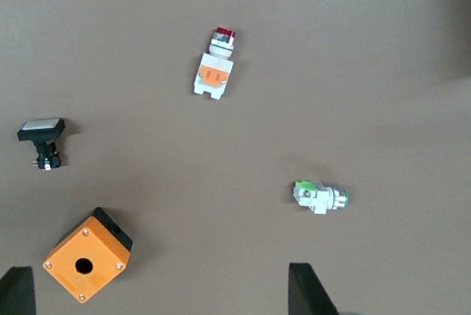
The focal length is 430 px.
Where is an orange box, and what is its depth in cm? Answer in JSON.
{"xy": [92, 254], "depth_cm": 51.2}
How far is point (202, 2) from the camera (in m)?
0.518
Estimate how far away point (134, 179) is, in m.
0.561
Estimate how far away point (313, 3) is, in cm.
51.7
